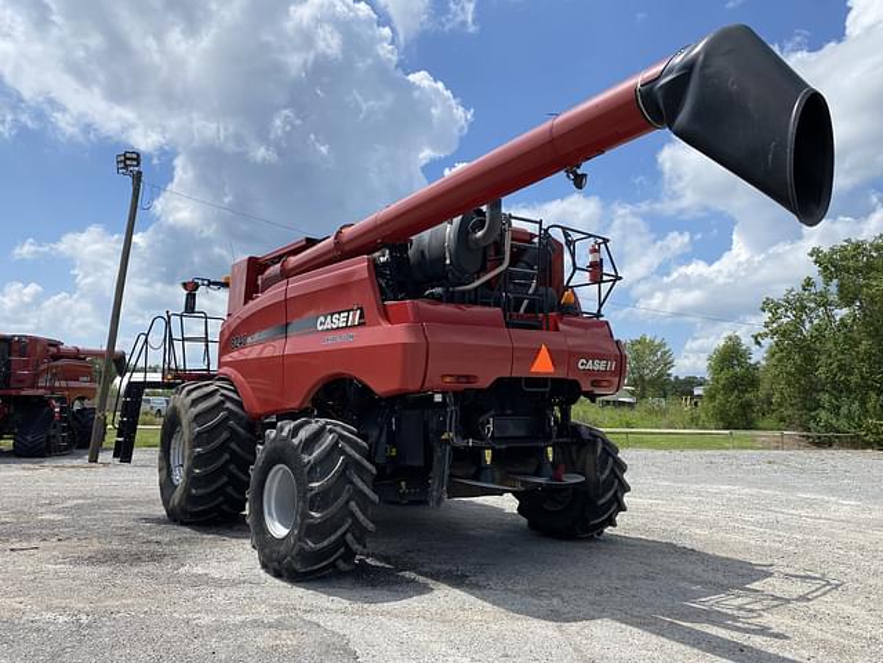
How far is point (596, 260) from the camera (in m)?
6.90
